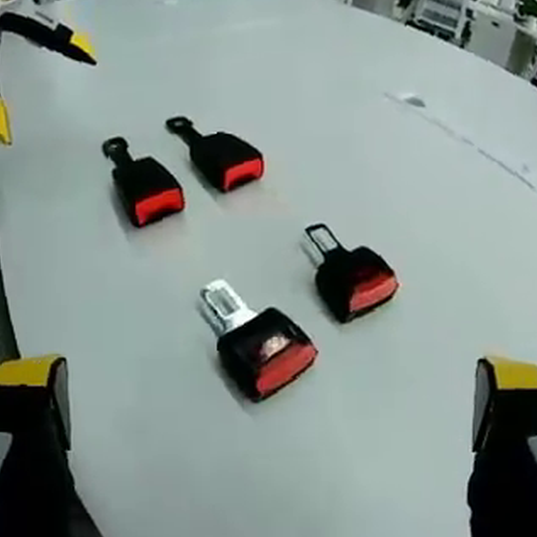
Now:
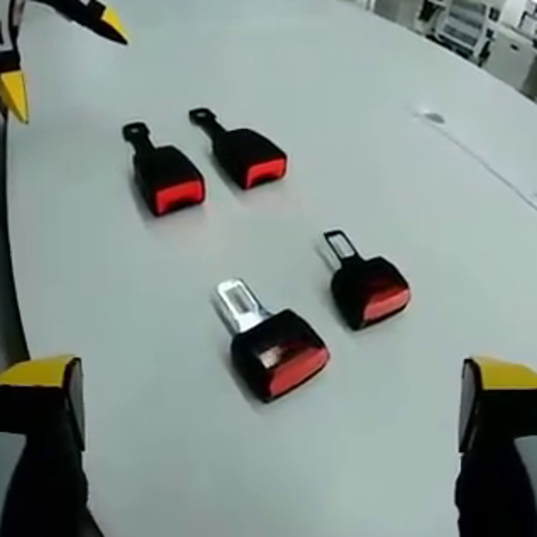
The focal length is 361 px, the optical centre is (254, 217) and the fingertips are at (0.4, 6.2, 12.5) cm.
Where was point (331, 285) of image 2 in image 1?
[315, 279]
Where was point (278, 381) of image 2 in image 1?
[266, 380]
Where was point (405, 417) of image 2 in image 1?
[400, 407]
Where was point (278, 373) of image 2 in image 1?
[266, 371]
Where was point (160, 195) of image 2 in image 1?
[140, 206]
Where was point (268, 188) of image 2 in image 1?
[247, 189]
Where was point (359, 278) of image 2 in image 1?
[344, 270]
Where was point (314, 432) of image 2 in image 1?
[306, 428]
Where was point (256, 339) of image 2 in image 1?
[241, 339]
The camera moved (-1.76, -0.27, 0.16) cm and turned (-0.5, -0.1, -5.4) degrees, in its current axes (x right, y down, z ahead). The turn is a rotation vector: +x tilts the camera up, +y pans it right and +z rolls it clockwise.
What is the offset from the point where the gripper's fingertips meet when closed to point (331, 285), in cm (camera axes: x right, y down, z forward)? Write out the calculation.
Same point in image 1: (315, 279)
Lens distortion: too large to triangulate
Depth ~ 28.1 cm
Right of the camera ~ 6.1 cm
Down from the camera ~ 5.4 cm
Offset = (right, down, depth) - fingertips = (6.1, 5.4, 28.1) - (0.4, 6.2, 12.5) = (5.7, -0.8, 15.6) cm
Would closing now pinch that exact spot? no
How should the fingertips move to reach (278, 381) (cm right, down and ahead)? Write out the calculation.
Same point in image 1: (266, 380)
Lens distortion: too large to triangulate
Depth ~ 20.9 cm
Right of the camera ~ 1.5 cm
Down from the camera ~ 10.3 cm
Offset = (right, down, depth) - fingertips = (1.5, 10.3, 20.9) - (0.4, 6.2, 12.5) = (1.1, 4.1, 8.4) cm
Would closing now pinch that exact spot? no
